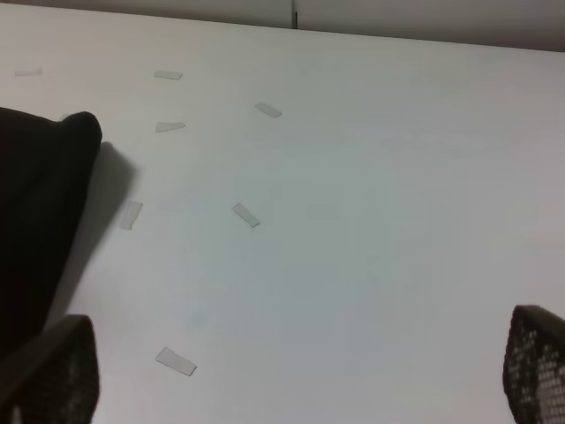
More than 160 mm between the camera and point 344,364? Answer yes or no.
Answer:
Yes
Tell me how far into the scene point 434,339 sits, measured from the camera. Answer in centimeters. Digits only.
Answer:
39.5
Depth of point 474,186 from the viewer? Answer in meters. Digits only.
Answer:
0.503
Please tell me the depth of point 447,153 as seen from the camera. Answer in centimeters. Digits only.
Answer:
53.5
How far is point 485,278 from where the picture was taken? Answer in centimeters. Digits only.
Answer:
43.1
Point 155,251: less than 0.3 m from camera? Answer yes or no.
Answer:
No
